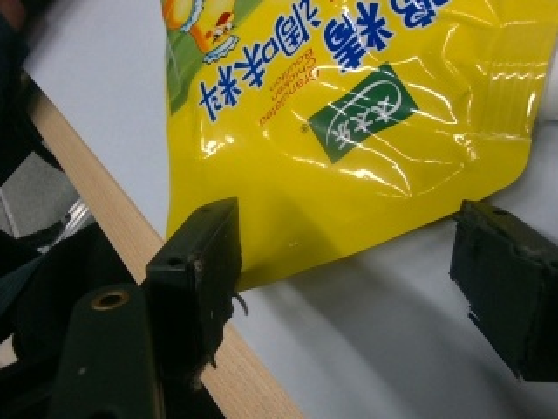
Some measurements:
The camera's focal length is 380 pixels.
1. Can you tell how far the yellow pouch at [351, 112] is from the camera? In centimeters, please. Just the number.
13.0
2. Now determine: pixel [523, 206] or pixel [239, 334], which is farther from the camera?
pixel [239, 334]
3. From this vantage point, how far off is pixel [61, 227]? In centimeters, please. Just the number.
131.0
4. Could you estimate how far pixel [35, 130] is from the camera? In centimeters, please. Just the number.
34.0
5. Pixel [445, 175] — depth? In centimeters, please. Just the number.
11.3
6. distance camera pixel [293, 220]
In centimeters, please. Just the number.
13.9
